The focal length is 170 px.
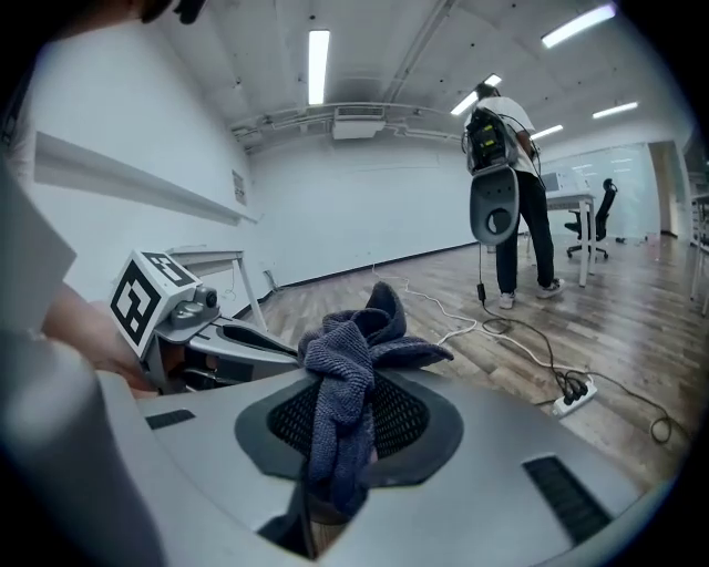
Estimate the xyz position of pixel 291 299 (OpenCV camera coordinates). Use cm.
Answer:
(-94.5, 27.8, 246.6)

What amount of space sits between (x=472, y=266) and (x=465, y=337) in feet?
5.752

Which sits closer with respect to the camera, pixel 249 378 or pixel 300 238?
pixel 249 378

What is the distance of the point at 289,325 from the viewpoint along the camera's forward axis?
152.8 cm

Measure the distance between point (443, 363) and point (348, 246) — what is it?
3.070 meters

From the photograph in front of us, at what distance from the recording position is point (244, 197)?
2.613m

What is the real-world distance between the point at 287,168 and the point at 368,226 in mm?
2129

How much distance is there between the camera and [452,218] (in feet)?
12.033

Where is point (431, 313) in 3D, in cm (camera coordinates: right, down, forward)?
(56.8, 23.8, 114.5)

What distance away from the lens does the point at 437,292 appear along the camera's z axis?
1.490 metres

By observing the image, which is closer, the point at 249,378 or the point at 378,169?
the point at 249,378

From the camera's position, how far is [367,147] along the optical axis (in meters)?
3.125

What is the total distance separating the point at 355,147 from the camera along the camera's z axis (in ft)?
10.147

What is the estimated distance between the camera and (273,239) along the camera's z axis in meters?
3.201

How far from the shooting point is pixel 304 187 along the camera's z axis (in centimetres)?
311.9

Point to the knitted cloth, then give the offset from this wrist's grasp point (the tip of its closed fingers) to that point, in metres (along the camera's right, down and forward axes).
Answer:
(338, 371), offset (-0.001, -0.006, -0.026)

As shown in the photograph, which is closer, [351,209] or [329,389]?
[329,389]

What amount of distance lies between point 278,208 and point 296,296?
1914mm
